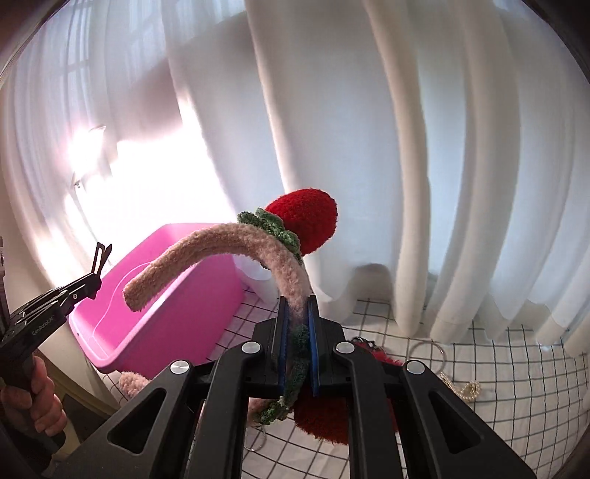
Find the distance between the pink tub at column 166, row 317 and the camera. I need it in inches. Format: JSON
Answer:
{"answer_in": 11.2}
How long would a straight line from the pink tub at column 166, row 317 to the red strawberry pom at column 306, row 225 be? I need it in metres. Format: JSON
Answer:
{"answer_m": 0.265}
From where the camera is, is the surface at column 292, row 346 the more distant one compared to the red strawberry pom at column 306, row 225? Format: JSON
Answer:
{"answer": false}
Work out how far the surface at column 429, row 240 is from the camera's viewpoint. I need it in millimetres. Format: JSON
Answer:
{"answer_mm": 246}
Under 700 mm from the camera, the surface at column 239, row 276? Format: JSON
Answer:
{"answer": true}
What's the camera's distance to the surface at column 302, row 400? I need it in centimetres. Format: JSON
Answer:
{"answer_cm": 9.0}
